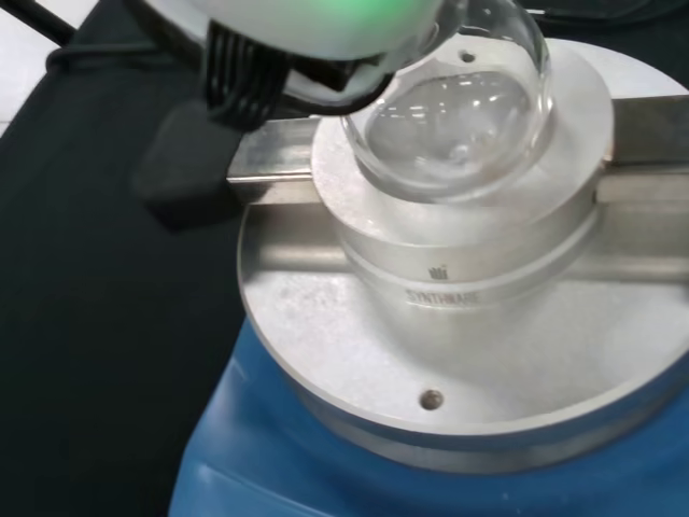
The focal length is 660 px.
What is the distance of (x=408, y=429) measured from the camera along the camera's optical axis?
161 millimetres

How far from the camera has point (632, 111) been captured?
6.63 inches

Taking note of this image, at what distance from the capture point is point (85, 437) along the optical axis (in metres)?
0.31

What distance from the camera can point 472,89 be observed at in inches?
6.43

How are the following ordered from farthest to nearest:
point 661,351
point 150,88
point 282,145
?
point 150,88, point 282,145, point 661,351

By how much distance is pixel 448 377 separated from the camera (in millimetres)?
166

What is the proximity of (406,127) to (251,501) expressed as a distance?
12.1 cm

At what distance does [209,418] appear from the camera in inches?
8.95

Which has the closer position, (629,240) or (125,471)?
(629,240)

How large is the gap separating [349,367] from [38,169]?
0.35 metres

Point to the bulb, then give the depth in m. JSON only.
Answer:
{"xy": [453, 109], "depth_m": 0.164}

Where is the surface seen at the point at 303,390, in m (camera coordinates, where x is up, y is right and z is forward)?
(-0.036, -0.012, 0.183)

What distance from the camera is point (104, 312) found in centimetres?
35.0

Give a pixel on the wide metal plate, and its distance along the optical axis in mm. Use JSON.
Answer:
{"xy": [323, 366], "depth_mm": 178}

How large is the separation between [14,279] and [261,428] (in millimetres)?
236

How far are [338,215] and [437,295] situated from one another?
0.110ft

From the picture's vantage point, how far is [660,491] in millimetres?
170

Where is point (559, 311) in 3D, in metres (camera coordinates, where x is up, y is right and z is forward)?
(-0.013, 0.054, 0.168)

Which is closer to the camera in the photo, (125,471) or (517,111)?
(517,111)
